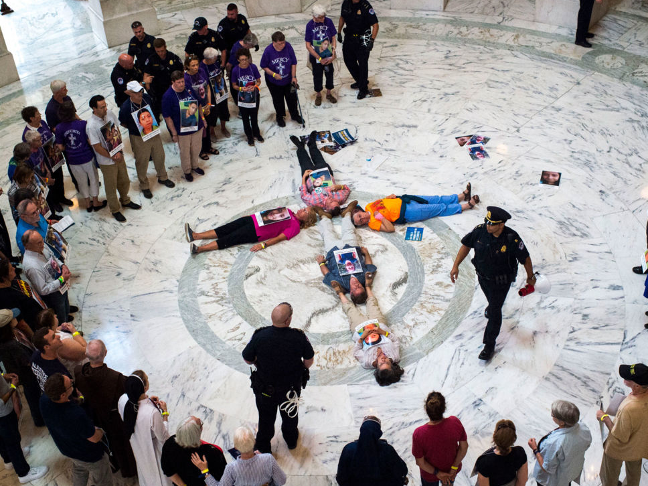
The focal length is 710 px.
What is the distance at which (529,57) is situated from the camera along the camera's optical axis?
1199 cm

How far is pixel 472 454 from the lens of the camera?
19.4ft

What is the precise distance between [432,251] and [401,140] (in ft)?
8.30

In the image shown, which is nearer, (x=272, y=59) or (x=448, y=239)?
(x=448, y=239)

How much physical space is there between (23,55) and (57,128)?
18.9 ft

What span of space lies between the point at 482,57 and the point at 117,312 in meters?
7.73

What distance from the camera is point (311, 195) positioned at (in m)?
8.79

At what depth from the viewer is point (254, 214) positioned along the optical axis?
8293mm

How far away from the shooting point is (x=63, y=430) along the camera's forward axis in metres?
5.00

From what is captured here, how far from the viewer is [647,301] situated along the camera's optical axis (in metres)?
7.29

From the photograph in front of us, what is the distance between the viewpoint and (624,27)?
12351 millimetres

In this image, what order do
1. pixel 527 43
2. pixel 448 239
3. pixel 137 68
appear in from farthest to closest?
pixel 527 43 > pixel 137 68 > pixel 448 239

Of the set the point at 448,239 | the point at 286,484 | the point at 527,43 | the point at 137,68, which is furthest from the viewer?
the point at 527,43

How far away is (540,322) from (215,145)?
5404 millimetres

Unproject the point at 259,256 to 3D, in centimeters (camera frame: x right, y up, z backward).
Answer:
(-75, -16, -820)

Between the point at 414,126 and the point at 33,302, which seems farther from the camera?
the point at 414,126

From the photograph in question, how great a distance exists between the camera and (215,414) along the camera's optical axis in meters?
6.46

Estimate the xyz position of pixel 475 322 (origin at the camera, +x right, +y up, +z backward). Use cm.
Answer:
(153, -80, -724)

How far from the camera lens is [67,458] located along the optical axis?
6.04 meters

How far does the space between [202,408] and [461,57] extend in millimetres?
8156

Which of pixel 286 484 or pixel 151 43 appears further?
pixel 151 43

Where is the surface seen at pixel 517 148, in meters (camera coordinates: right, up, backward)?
(2.65, 1.29, -9.82)

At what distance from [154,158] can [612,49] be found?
7.73m
